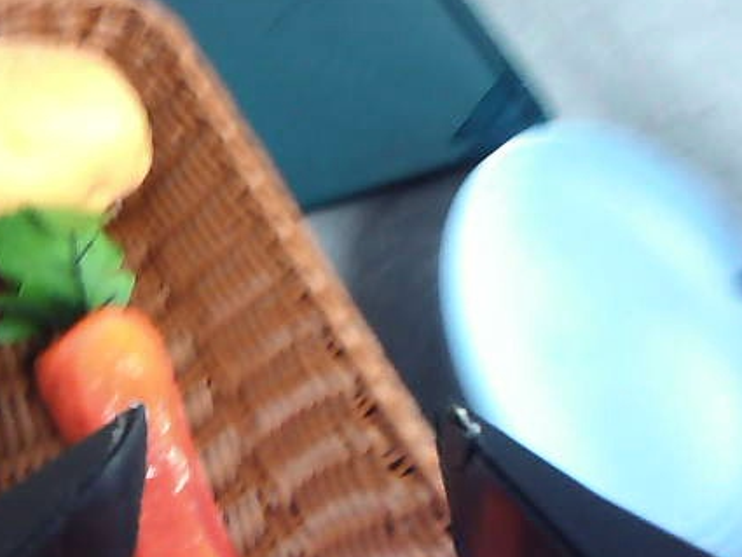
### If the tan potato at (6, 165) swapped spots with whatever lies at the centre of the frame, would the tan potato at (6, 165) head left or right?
Right

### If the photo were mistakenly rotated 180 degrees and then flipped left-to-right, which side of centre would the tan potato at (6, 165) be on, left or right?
Left

